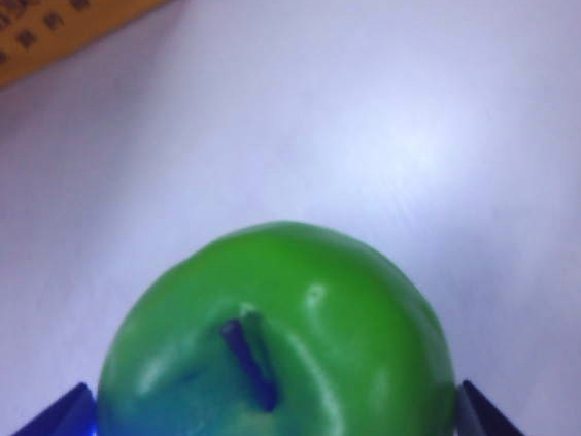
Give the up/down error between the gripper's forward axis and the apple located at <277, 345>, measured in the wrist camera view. 18mm up relative to the gripper axis.
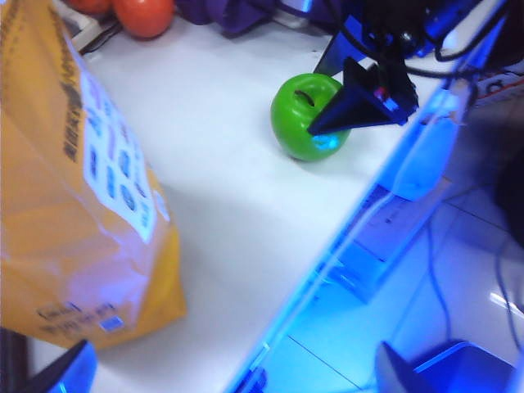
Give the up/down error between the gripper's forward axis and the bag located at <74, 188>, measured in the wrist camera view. 5mm up relative to the gripper axis.
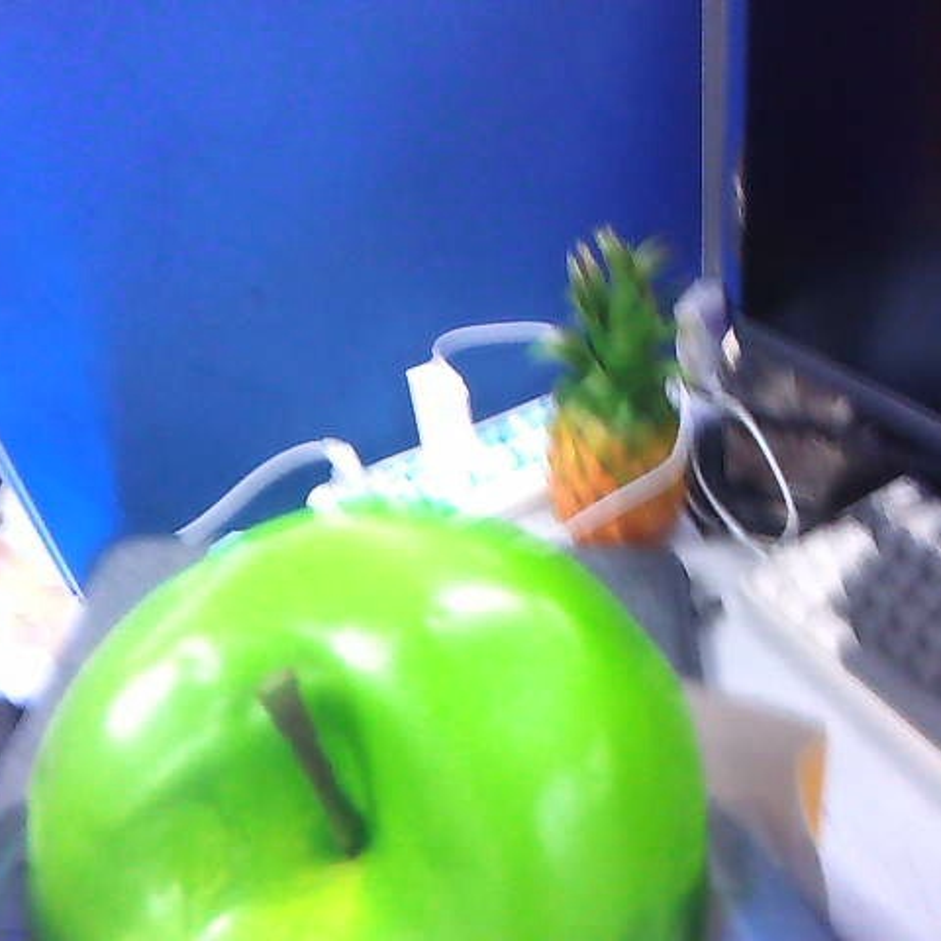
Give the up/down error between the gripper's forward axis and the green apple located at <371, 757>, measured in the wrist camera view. 17mm up relative to the gripper axis.
